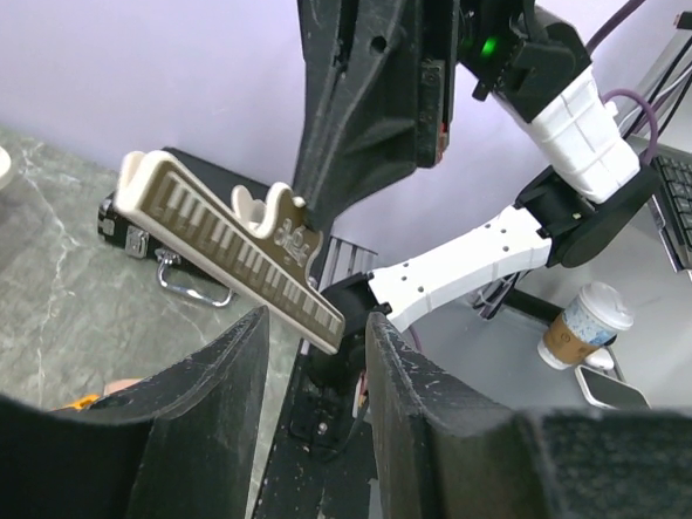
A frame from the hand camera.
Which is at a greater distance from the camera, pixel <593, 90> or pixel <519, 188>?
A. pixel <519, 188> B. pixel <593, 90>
A.
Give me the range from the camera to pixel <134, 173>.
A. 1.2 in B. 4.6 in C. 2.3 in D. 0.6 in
B.
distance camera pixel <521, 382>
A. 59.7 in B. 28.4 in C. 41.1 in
B.
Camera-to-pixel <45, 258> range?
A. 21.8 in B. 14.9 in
A.
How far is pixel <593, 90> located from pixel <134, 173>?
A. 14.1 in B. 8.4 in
A.
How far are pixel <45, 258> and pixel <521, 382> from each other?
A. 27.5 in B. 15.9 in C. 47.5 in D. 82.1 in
A.
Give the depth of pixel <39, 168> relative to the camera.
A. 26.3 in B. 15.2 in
A.
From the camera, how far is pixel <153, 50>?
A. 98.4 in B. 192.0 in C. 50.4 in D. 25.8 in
D.
